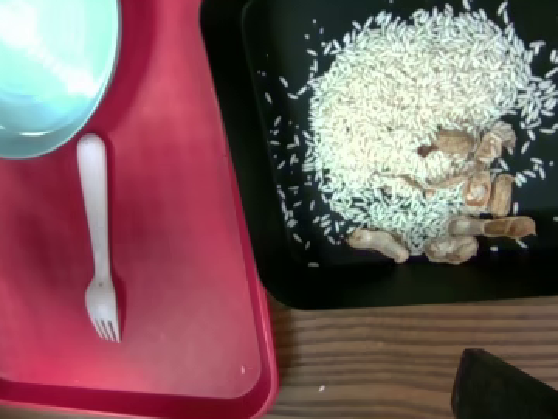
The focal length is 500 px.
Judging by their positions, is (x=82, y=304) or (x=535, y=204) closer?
(x=535, y=204)

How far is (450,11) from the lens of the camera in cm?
26.0

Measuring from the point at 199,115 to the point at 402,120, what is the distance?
0.119 metres

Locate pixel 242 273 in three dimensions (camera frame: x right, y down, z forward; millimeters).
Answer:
(-25, 42, 331)

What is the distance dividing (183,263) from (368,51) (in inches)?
6.99

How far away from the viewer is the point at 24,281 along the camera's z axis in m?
0.383

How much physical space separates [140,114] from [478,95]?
0.197 m

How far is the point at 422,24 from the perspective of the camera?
0.868 ft

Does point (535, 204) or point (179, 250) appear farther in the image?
point (179, 250)

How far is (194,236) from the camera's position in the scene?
33.2 cm

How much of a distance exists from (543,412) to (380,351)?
9.93 inches

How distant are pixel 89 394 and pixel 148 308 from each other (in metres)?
0.104

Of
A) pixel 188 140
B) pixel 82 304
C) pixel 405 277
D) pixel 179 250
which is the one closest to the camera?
pixel 405 277

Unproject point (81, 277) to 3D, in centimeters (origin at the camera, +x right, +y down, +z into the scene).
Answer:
(-14.9, 5.1, 36.6)

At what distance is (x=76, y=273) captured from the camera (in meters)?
0.366

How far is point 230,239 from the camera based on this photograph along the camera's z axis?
0.326 m

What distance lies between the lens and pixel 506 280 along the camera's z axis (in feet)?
0.889

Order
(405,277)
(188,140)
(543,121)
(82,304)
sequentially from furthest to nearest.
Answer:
(82,304)
(188,140)
(405,277)
(543,121)

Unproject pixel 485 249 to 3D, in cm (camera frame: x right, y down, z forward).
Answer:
(11.0, 2.1, 28.9)

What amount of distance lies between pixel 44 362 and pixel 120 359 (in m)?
0.078

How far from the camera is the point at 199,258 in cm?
33.6

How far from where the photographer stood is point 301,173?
11.86 inches

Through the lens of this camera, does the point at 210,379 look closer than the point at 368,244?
No
